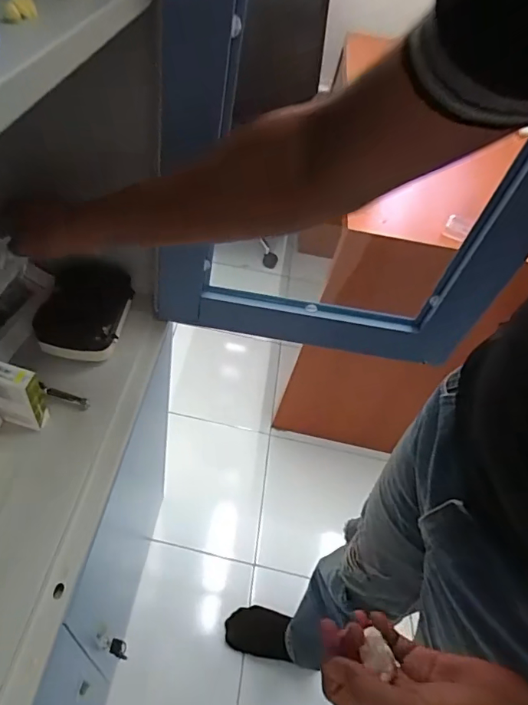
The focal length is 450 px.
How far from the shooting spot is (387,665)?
14.51 inches

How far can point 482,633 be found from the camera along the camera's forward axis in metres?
0.44

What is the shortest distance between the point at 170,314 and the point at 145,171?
0.20 metres

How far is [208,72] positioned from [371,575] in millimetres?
839

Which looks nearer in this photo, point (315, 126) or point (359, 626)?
point (315, 126)

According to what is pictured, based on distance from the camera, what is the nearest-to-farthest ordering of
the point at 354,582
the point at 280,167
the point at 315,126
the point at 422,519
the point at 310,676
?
the point at 315,126
the point at 280,167
the point at 422,519
the point at 354,582
the point at 310,676

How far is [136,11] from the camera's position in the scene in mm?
344

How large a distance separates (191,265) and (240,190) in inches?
9.73

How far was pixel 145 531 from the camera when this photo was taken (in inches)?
44.02

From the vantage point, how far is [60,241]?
1.507 ft

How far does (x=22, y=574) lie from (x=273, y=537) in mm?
1471

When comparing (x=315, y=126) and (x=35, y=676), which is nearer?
(x=315, y=126)

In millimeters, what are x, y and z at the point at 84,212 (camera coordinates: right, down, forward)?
(-187, -144, 443)

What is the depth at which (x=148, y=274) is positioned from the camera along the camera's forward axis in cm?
64.2

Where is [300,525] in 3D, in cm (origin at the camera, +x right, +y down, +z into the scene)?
(12.3, 68.2, 182.4)

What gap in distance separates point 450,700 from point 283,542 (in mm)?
1559

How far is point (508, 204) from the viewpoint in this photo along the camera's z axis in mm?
522

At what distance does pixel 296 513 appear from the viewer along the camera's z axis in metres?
1.83

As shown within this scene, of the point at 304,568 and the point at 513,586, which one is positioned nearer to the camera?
the point at 513,586

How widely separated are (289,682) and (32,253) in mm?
1025

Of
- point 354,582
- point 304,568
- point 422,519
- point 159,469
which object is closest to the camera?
point 422,519

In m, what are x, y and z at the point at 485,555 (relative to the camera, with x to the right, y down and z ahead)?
(0.184, 0.175, 0.423)

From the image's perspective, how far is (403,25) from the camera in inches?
72.26
